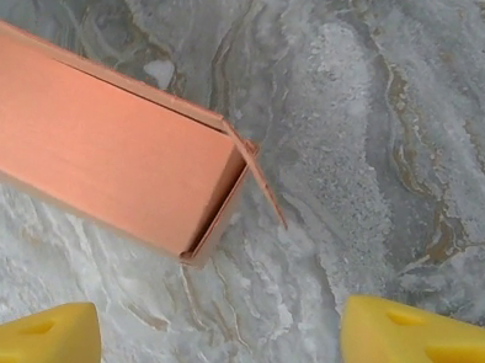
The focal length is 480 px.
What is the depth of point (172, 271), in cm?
26.9
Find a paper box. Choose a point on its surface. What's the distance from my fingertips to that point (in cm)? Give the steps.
Where the fingertips would meet: at (221, 321), depth ≈ 9.3 cm
Paper box: at (138, 160), depth ≈ 14.5 cm
Forward = object depth - fingertip depth = 14.5 - 9.3 = 5.2 cm
Right of the fingertips ≈ -2.4 cm
Down from the fingertips ≈ -2.9 cm
Total distance = sqrt(forward^2 + right^2 + down^2) = sqrt(5.2^2 + (-2.4)^2 + (-2.9)^2) = 6.4 cm
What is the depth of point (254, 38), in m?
0.322
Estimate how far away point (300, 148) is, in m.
0.296
